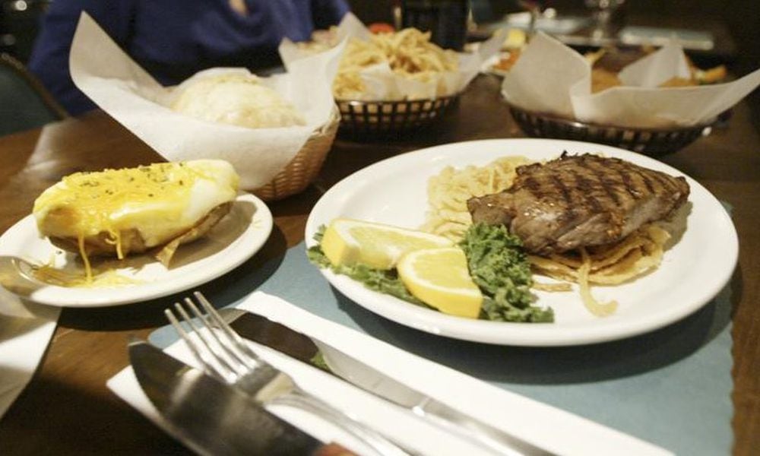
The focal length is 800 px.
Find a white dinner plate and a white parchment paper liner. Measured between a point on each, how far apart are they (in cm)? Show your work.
White dinner plate: at (573, 321), depth ≈ 46.8 cm
White parchment paper liner: at (190, 131), depth ≈ 60.2 cm
Difference in the image plane ≈ 28.5 cm
Depth difference = 60.2 - 46.8 = 13.4 cm
Distance = √(difference in the image plane² + depth difference²) = √(28.5² + 13.4²) = 31.5 cm
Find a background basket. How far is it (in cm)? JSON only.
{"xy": [608, 134], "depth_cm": 70.2}
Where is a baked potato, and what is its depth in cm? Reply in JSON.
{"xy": [136, 208], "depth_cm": 51.5}
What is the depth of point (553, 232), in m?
0.52
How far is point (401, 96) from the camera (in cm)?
76.6
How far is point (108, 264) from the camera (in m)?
0.54
